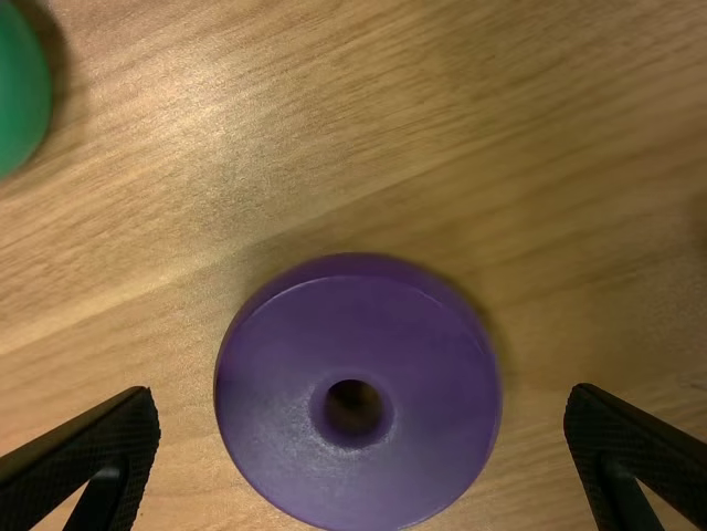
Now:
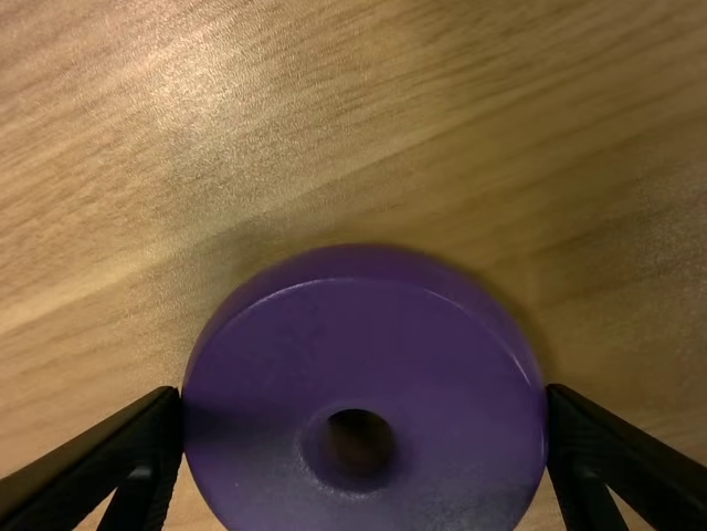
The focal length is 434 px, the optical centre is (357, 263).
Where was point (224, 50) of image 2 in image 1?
[264, 106]
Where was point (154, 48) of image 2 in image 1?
[210, 103]
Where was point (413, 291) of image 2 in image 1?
[405, 287]
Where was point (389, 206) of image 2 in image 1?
[388, 225]
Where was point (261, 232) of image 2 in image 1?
[287, 244]
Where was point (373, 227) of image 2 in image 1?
[375, 241]
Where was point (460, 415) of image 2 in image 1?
[440, 384]
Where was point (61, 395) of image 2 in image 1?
[115, 377]
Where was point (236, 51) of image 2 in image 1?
[273, 107]
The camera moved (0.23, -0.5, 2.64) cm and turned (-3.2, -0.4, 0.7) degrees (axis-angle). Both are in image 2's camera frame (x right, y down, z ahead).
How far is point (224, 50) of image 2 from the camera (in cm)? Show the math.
Same point in image 1: (264, 106)
Lens distortion: small
Corrected for the turn = (264, 106) rotated by (3.2, 0.4, -0.7) degrees = (263, 79)
Shift in x = 263 − 224 = 39 px
Pixels from centre = 263 − 357 = -94 px
Depth = (focal length × move right − pixels from centre × move ahead) ÷ shift = (434 × 0.23 − (-94) × 2.64) ÷ 39 = (99.82 − (-248.16)) ÷ 39 = 347.98 ÷ 39 = 8.9 cm
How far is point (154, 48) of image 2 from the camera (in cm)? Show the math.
Same point in image 1: (210, 103)
Lens distortion: small
Corrected for the turn = (210, 103) rotated by (3.2, 0.4, -0.7) degrees = (208, 77)
Shift in x = 208 − 154 = 54 px
Pixels from centre = 208 − 357 = -149 px
Depth = (focal length × move right − pixels from centre × move ahead) ÷ shift = (434 × 0.23 − (-149) × 2.64) ÷ 54 = (99.82 − (-393.36)) ÷ 54 = 493.18 ÷ 54 = 9.1 cm
